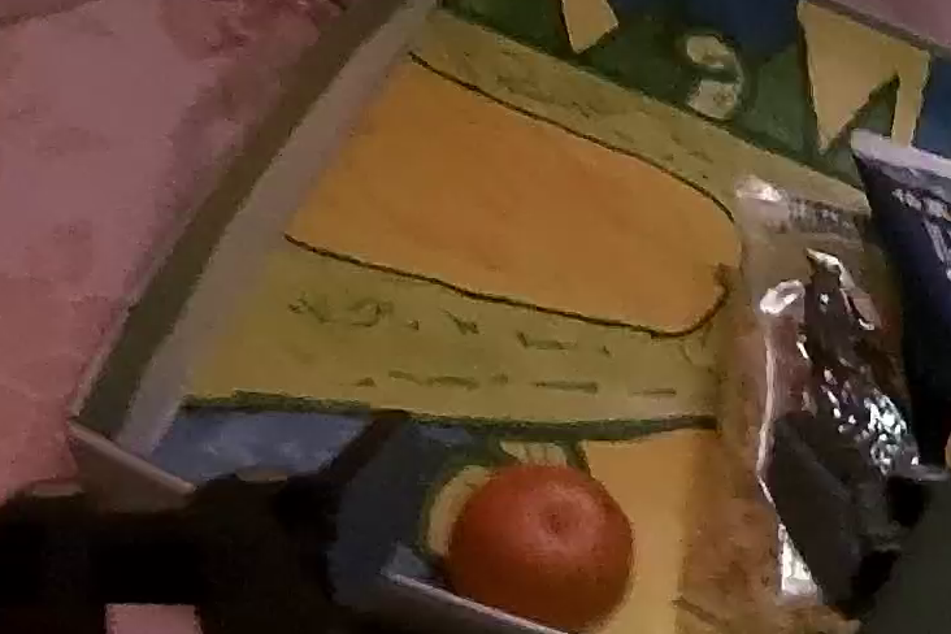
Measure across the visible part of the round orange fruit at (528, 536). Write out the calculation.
Actual span ≈ 3.4 cm
Edges: (457, 514), (633, 570)
Span in pixels = √((633 − 457)² + (570 − 514)²) = 185 px
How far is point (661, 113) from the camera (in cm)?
31.4
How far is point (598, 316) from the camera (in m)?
0.24
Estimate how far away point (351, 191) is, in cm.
24.5
